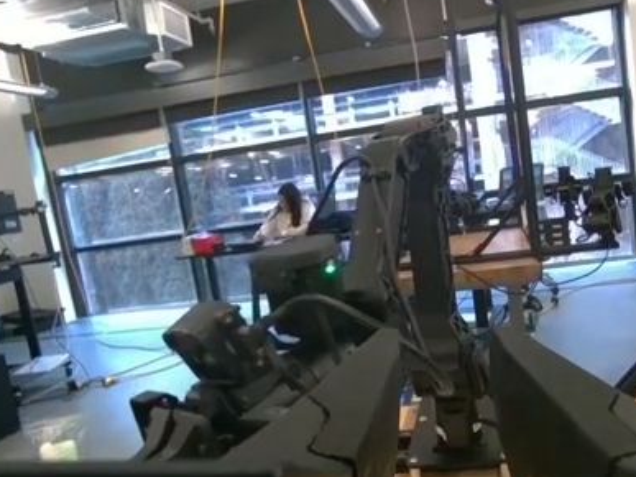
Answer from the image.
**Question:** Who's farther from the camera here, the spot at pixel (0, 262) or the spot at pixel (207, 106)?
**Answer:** The spot at pixel (207, 106) is further.

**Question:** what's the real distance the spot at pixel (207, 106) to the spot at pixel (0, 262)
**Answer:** roughly 2.06 m

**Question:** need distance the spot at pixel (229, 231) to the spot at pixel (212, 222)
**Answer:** Roughly 0.20 m.

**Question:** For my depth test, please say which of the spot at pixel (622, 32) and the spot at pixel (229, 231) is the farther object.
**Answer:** I think the spot at pixel (229, 231).

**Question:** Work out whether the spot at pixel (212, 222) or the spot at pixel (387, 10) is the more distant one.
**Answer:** Probably the spot at pixel (212, 222).

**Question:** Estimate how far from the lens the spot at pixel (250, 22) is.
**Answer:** 4.79 m, roughly.

